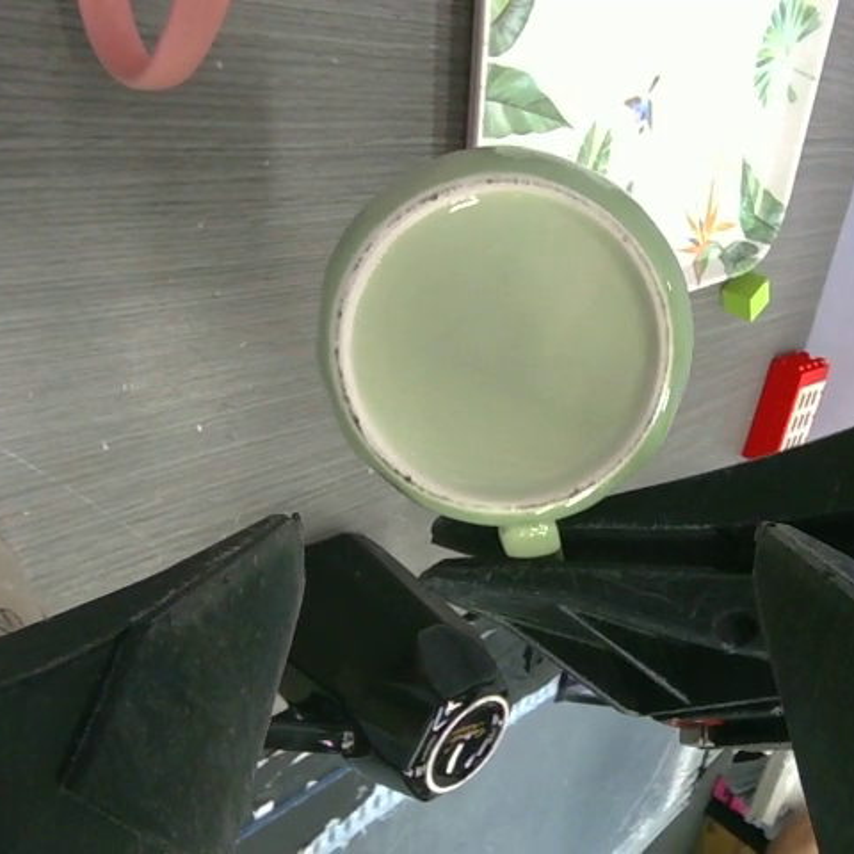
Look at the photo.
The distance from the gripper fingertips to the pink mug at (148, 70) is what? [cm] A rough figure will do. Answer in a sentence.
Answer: From the fingertips, the distance to the pink mug at (148, 70) comes to 15 cm.
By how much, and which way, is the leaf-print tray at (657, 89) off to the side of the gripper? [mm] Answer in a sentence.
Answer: The lateral shift required before the jaws line up with the leaf-print tray at (657, 89) is 67 mm to the right.
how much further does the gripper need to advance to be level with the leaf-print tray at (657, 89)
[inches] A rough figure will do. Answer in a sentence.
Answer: The leaf-print tray at (657, 89) lies ahead of the gripper tips, along the gripper axis, by 13 in.
